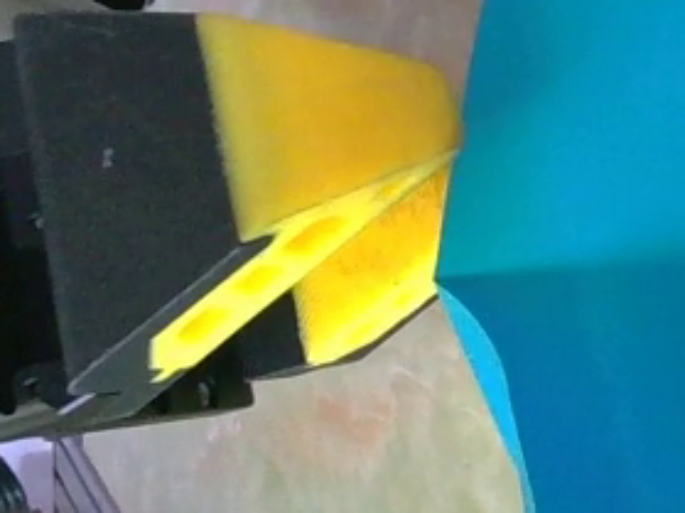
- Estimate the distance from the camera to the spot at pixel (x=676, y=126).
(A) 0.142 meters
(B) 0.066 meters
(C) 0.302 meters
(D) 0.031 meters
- A
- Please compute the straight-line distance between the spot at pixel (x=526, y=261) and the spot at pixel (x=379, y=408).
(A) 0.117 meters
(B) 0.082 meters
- A
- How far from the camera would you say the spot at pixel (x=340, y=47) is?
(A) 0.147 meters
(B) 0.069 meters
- A
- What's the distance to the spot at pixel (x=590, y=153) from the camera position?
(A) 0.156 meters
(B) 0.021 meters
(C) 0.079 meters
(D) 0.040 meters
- A
